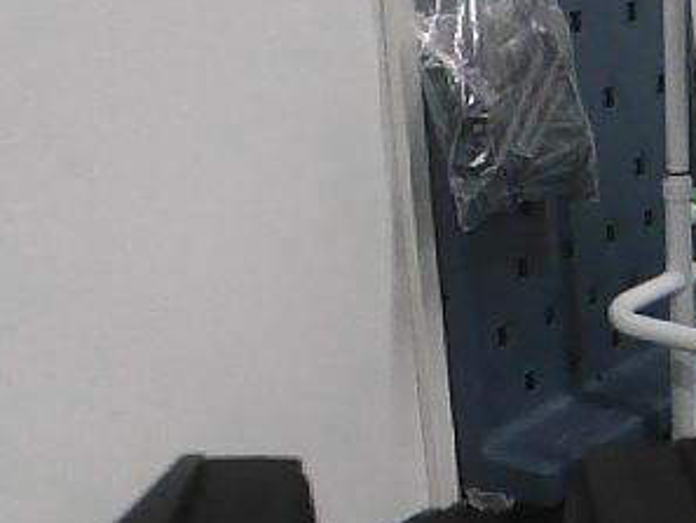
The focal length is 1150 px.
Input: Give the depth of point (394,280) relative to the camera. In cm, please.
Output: 99.0cm
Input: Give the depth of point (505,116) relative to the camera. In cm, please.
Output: 93.2cm
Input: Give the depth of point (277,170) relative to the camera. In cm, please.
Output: 89.3cm
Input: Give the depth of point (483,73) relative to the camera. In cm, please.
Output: 93.2cm
